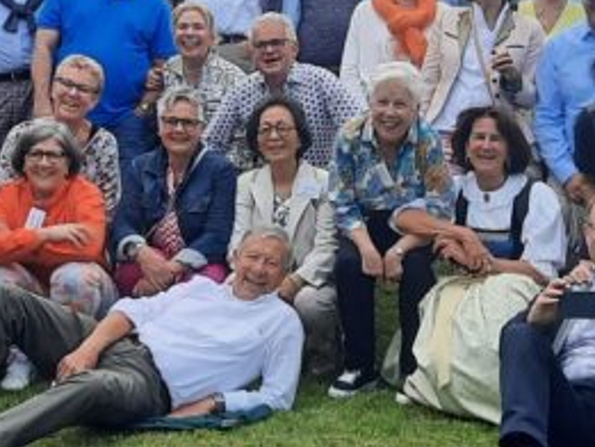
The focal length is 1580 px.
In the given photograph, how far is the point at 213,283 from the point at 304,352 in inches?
25.6

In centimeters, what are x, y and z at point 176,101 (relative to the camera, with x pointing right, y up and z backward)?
(-52, 53, -681)

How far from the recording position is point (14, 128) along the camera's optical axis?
7.04m

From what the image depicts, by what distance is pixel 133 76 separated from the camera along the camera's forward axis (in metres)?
7.34

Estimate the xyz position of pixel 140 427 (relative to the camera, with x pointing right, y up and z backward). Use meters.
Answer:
(-0.59, -0.76, -5.95)

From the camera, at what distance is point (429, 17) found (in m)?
7.45

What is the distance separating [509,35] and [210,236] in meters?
1.79

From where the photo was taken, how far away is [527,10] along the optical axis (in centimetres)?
752

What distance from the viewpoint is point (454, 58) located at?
726 cm

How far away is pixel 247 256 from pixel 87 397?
893 millimetres

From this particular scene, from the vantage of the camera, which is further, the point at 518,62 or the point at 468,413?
the point at 518,62

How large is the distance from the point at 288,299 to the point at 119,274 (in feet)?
2.52

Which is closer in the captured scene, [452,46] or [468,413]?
[468,413]

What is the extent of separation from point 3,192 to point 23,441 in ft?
4.90

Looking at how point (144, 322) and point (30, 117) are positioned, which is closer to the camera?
point (144, 322)

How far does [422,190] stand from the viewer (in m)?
6.51

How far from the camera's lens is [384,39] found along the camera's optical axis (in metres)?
7.44

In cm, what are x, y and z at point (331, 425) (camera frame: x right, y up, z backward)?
(13, -76, -601)

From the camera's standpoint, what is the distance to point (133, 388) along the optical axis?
5824 mm

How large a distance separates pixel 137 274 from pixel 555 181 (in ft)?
5.99

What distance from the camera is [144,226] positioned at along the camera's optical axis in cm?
690
